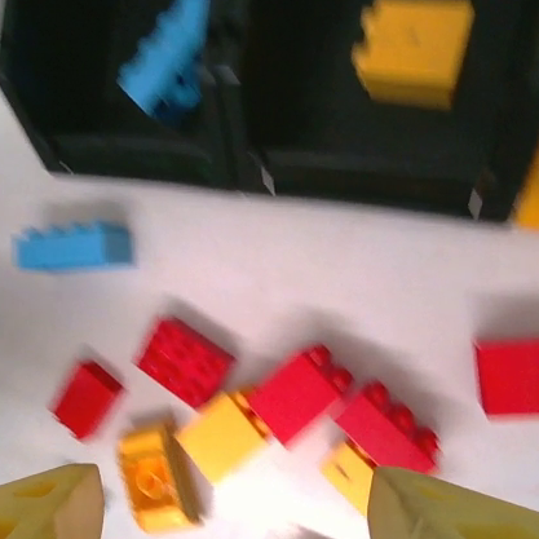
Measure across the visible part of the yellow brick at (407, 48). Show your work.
Physical size: about 4.1 cm
Edge pixels: (364, 42), (462, 56)
Apparent size = sqrt((462 - 364)^2 + (56 - 42)^2) = 99 px
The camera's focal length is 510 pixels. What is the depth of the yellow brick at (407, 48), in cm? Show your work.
Depth = focal length * physical size / apparent size = 510 * 4.1 / 99 = 21.1 cm
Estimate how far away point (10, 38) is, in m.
0.246
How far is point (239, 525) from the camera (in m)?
0.289
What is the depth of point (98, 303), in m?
0.319
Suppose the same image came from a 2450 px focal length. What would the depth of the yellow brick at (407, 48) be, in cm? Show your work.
Depth = focal length * physical size / apparent size = 2450 * 4.1 / 99 = 101.5 cm
